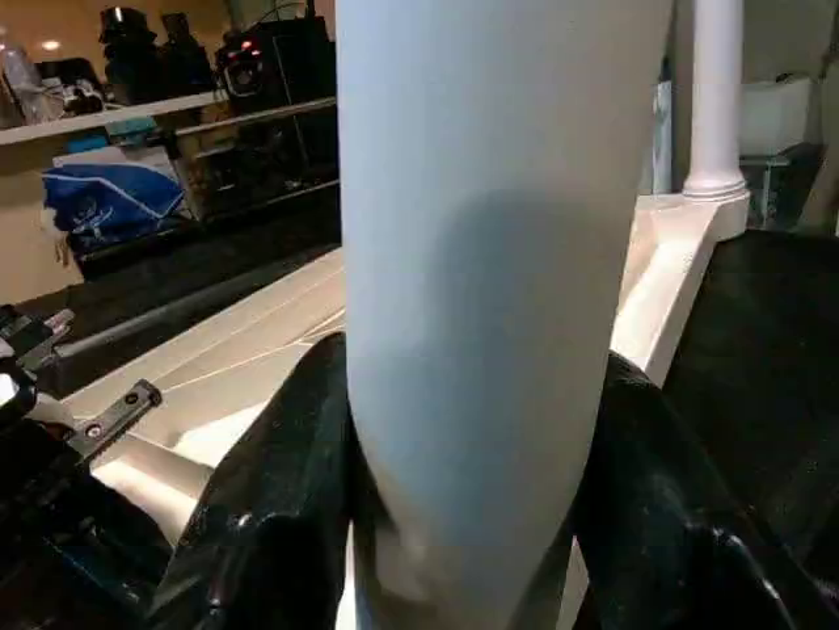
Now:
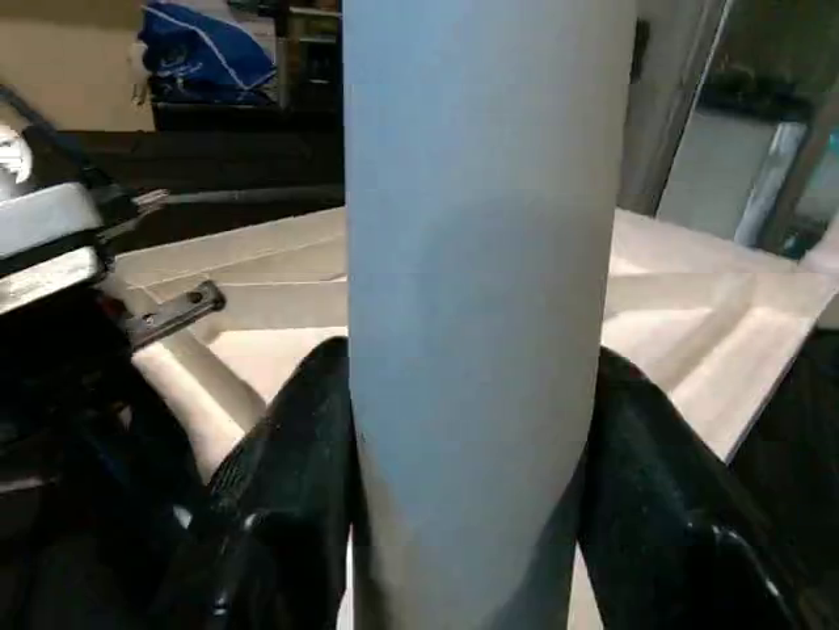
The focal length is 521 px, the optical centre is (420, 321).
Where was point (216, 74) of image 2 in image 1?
[129, 212]
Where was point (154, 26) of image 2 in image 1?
[56, 190]
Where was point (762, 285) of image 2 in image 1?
[659, 225]
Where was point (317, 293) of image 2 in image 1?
[264, 369]
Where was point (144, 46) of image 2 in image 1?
[53, 210]
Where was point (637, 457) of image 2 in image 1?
on the gripper
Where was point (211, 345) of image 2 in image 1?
[180, 451]
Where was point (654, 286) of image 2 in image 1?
hidden
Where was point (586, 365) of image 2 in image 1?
on the gripper
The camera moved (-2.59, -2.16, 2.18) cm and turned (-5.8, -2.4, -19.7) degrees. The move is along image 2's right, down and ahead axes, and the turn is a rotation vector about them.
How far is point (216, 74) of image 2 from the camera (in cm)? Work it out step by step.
Same point in image 1: (129, 212)
Lens distortion: small
With the camera's turn undone = (129, 212) rotated by (5.8, 2.4, 19.7) degrees = (210, 69)
Parallax in x = 210 - 216 = -6 px, too small to triangulate
Estimated depth ≈ 131.8 cm
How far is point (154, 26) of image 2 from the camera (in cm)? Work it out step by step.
Same point in image 1: (56, 190)
Lens distortion: small
With the camera's turn undone = (56, 190) rotated by (5.8, 2.4, 19.7) degrees = (147, 22)
Parallax in x = 147 - 154 = -7 px, too small to triangulate
Estimated depth ≈ 125.5 cm
